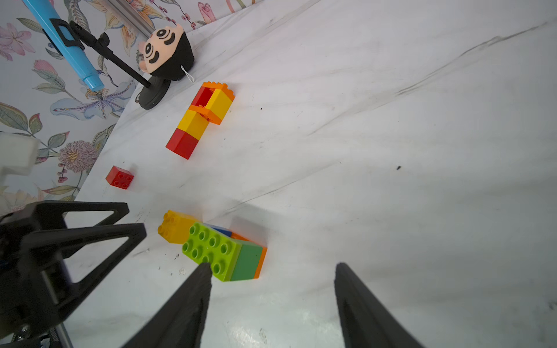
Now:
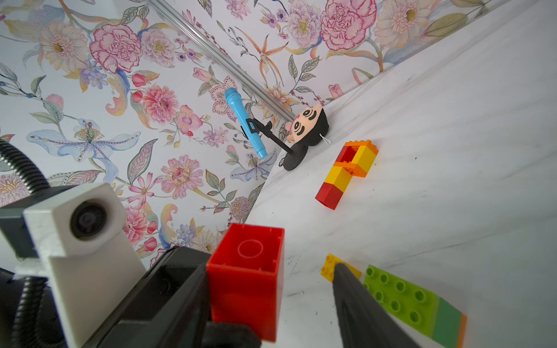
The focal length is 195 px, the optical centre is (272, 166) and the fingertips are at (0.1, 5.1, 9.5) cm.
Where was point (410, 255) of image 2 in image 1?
[241, 202]
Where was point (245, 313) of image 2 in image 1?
out of view
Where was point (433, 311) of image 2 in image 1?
[233, 258]
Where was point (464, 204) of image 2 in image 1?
[285, 155]
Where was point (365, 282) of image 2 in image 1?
[188, 241]
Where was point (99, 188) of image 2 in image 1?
out of view
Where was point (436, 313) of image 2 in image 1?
[236, 258]
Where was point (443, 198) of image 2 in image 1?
[272, 150]
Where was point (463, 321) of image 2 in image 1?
[264, 252]
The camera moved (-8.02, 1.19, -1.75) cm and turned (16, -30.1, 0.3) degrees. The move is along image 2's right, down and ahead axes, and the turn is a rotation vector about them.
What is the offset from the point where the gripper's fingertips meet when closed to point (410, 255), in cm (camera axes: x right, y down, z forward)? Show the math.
Match in image 1: (241, 202)
Lens distortion: small
Corrected for the turn = (241, 202) rotated by (-16, 30.1, -0.3) degrees = (351, 269)
Disparity in x = 351 - 410 = -59 px
Pixels from centre = 351 - 272 = 79 px
Depth = (focal length * move right - pixels from centre * move ahead) / disparity = (195 * (-8.02) - 79 * (-1.75)) / (-59) = (-1563.9 - (-138.25)) / (-59) = -1425.65 / (-59) = 24.2 cm
Right of the camera: about 17.3 cm
Down from the camera: about 10.3 cm
From the fingertips = (right, down, depth) - fingertips = (17.3, 10.3, 24.2) - (0.1, 5.1, 9.5) = (17.2, 5.2, 14.7) cm
If I closed now, would that point be between the fingertips? no
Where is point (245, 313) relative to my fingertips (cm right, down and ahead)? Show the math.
Match in image 1: out of view, so can't triangulate
Estimated depth: about 8.0 cm
Right of the camera: about -1.1 cm
Down from the camera: about 5.6 cm
From the fingertips = (right, down, depth) - fingertips = (-1.1, 5.6, 8.0) - (0.1, 5.1, 9.5) = (-1.2, 0.5, -1.5) cm
If I closed now, would that point be between the fingertips? yes
